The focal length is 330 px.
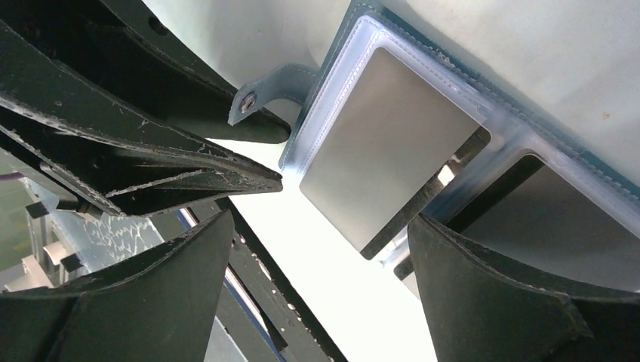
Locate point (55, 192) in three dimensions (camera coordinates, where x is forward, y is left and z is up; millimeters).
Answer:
(147, 122, -5)

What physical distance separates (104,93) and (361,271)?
15.3 centimetres

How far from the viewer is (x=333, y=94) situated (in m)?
0.144

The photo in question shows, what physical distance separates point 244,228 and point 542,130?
202mm

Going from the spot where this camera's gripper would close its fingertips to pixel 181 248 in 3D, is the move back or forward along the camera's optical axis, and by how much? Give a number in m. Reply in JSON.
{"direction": "back", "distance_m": 0.053}

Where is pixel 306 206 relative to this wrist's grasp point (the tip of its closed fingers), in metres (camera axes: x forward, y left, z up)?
(0.050, 0.009, 0.002)

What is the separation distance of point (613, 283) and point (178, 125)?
194 millimetres

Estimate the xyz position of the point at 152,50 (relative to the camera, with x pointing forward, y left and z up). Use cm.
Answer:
(14.0, 7.4, 5.6)

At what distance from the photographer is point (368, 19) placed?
0.406ft

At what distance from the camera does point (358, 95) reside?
0.139m

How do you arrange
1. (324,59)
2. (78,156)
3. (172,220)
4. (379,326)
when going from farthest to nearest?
1. (172,220)
2. (379,326)
3. (324,59)
4. (78,156)

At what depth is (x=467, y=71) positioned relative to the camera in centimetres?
11.8

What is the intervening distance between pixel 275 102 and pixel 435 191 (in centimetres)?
10.0

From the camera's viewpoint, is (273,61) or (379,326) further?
(379,326)

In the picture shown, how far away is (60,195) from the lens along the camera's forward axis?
0.489 ft

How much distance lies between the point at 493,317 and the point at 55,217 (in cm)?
74.7

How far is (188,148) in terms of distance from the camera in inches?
5.25

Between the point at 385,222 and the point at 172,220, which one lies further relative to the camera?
the point at 172,220

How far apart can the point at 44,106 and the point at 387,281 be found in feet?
0.554

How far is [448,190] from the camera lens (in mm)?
132

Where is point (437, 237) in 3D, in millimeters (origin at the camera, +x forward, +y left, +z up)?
(113, -40, -19)

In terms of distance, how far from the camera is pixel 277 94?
6.30 inches

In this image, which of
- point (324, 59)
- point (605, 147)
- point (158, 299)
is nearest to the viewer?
point (158, 299)

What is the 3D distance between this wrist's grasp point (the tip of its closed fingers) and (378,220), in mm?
28

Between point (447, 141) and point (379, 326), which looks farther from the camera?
point (379, 326)

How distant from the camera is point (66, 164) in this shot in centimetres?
12.6

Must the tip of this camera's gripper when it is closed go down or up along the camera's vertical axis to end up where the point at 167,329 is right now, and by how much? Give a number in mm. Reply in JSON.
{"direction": "down", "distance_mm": 23}
